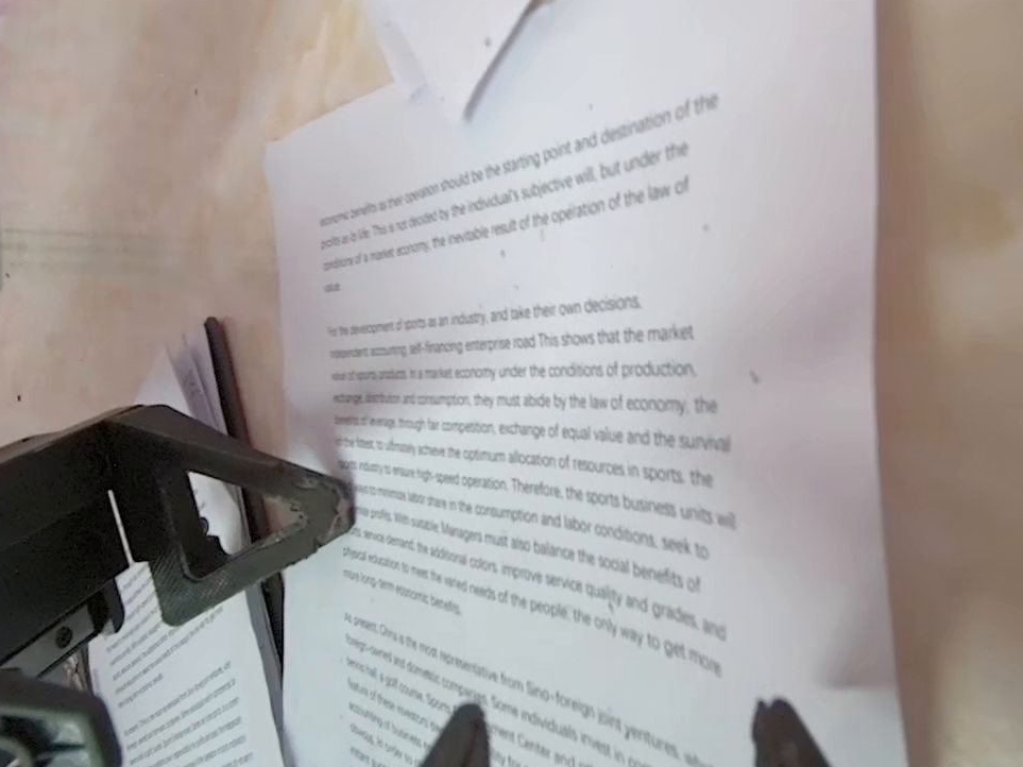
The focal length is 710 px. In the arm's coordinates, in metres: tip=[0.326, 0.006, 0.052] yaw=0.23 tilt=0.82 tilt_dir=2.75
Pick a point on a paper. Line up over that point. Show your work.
Paper: at (576, 282)
Spot straight below the gripper: (763, 636)
Gap right in the picture ≈ -0.046 m
Gap up in the picture ≈ 0.060 m
Picture right, in the arm's axes = (cos(yaw), sin(yaw)) = (cos(0.23), sin(0.23)) = (0.974, 0.228)
Picture up, in the arm's axes = (-sin(yaw), cos(yaw)) = (-0.228, 0.974)
Move = gap right * picture right + gap up * picture up = -0.046 * (0.974, 0.228) + 0.060 * (-0.228, 0.974) = (-0.058, 0.048) m
Goal = tip + move = (0.326, 0.006) + (-0.058, 0.048) = (0.268, 0.054) m
Distance to move = sqrt((-0.058)^2 + 0.048^2) = 0.075 m
Lined up before moving (within 0.02 m)? 0.075 >= 0.02, so no
